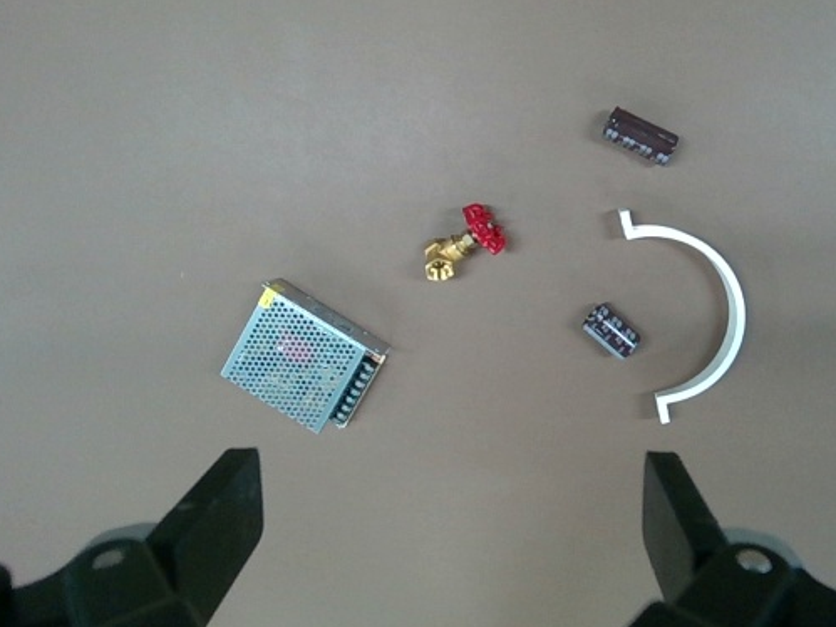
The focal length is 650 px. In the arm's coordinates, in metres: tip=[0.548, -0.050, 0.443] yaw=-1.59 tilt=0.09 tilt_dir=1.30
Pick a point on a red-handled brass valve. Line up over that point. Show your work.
Red-handled brass valve: pixel (485, 233)
Where the gripper would land: (525, 276)
Offset right in the image ≈ -0.033 m
Offset up in the image ≈ 0.042 m
Image right, in the arm's axes = (cos(yaw), sin(yaw)) = (cos(-1.59), sin(-1.59)) = (-0.019, -1.000)
Image up, in the arm's axes = (-sin(yaw), cos(yaw)) = (1.000, -0.019)
Move = offset right * image right + offset up * image up = -0.033 * (-0.019, -1.000) + 0.042 * (1.000, -0.019) = (0.043, 0.032) m
Target = tip + move = (0.548, -0.050) + (0.043, 0.032) = (0.591, -0.018) m
Distance to move = sqrt(0.043^2 + 0.032^2) = 0.054 m
Lined up before moving (within 0.02 m)? 0.054 >= 0.02, so no
